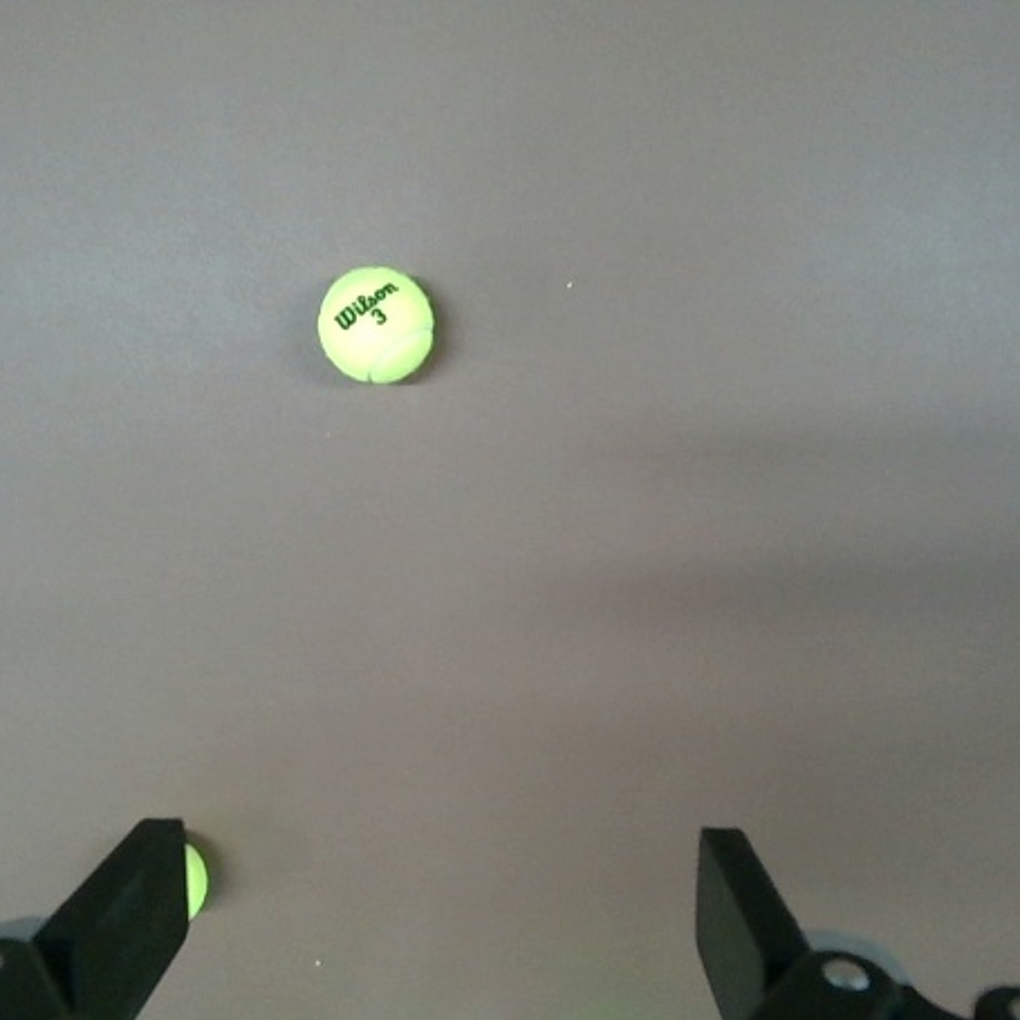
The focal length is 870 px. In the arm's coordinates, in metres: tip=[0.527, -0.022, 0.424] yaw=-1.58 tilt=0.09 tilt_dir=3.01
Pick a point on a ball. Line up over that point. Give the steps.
Ball: pixel (377, 326)
Going straight down, the gripper lands at: (489, 525)
Offset right in the image ≈ -0.060 m
Offset up in the image ≈ 0.126 m
Image right, in the arm's axes = (cos(yaw), sin(yaw)) = (cos(-1.58), sin(-1.58)) = (-0.009, -1.000)
Image up, in the arm's axes = (-sin(yaw), cos(yaw)) = (1.000, -0.009)
Move = offset right × image right + offset up × image up = -0.060 × (-0.009, -1.000) + 0.126 × (1.000, -0.009) = (0.127, 0.059) m
Target = tip + move = (0.527, -0.022) + (0.127, 0.059) = (0.654, 0.037) m
Distance to move = √(0.127² + 0.059²) = 0.140 m
Lined up already (within 0.02 m)? 0.140 ≥ 0.02, so no
